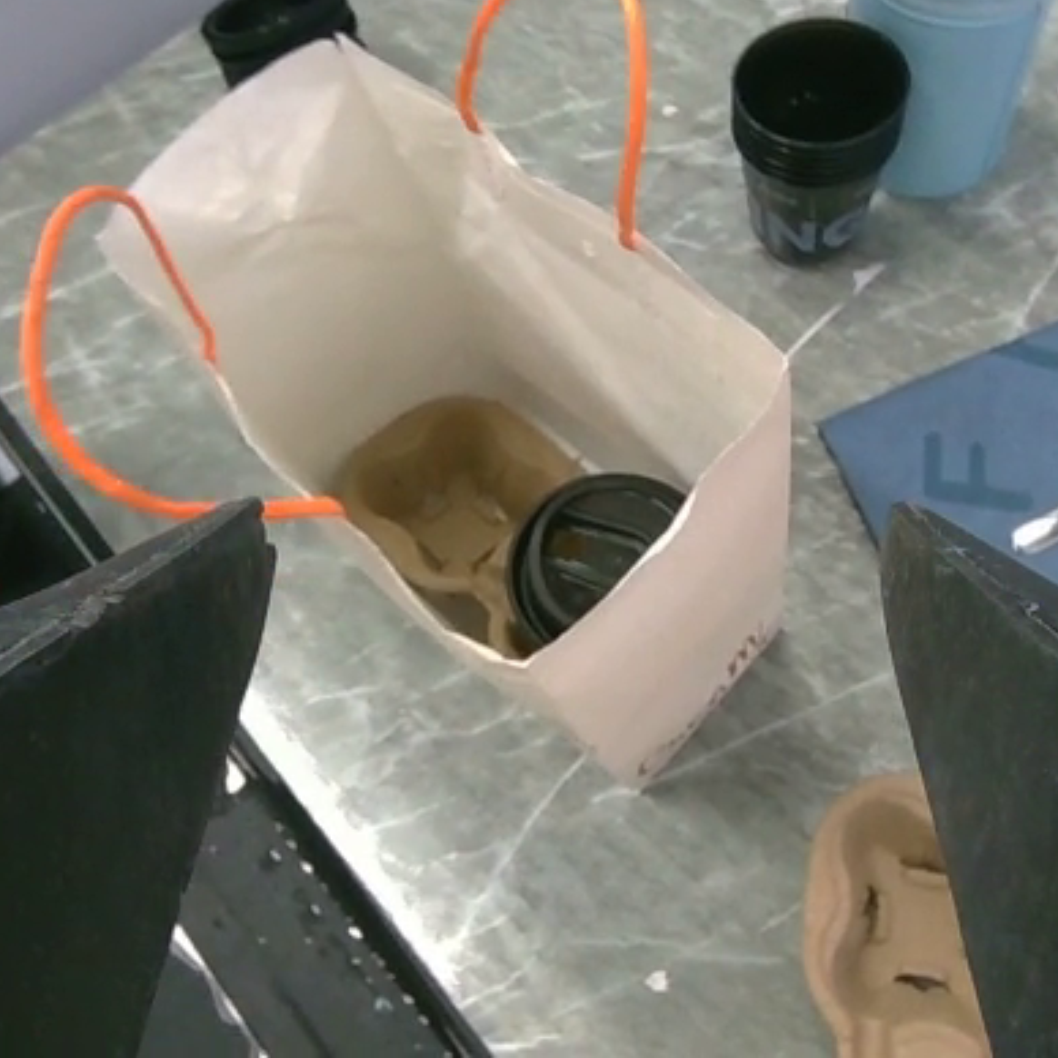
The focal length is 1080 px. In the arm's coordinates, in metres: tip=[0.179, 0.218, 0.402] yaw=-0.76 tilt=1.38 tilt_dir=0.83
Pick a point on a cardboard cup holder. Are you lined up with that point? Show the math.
Cardboard cup holder: at (887, 963)
Spot straight below the gripper: (700, 852)
Error right in the image ≈ 0.077 m
Error up in the image ≈ -0.047 m
Image right, in the arm's axes = (cos(yaw), sin(yaw)) = (cos(-0.76), sin(-0.76)) = (0.725, -0.689)
Image up, in the arm's axes = (-sin(yaw), cos(yaw)) = (0.689, 0.725)
Move = error right × image right + error up × image up = 0.077 × (0.725, -0.689) + (-0.047) × (0.689, 0.725) = (0.023, -0.087) m
New position = tip + move = (0.179, 0.218) + (0.023, -0.087) = (0.202, 0.131) m
Length of the move = √(0.023² + (-0.087)²) = 0.090 m
Lined up (within 0.02 m)? 0.090 ≥ 0.02, so no
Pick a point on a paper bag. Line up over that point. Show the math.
Paper bag: at (347, 246)
Spot straight below the gripper: (700, 852)
Error right in the image ≈ -0.126 m
Error up in the image ≈ 0.210 m
Image right, in the arm's axes = (cos(yaw), sin(yaw)) = (cos(-0.76), sin(-0.76)) = (0.725, -0.689)
Image up, in the arm's axes = (-sin(yaw), cos(yaw)) = (0.689, 0.725)
Move = error right × image right + error up × image up = -0.126 × (0.725, -0.689) + 0.210 × (0.689, 0.725) = (0.053, 0.239) m
New position = tip + move = (0.179, 0.218) + (0.053, 0.239) = (0.232, 0.457) m
Length of the move = √(0.053² + 0.239²) = 0.245 m
Lined up before moving (within 0.02 m)? 0.245 ≥ 0.02, so no
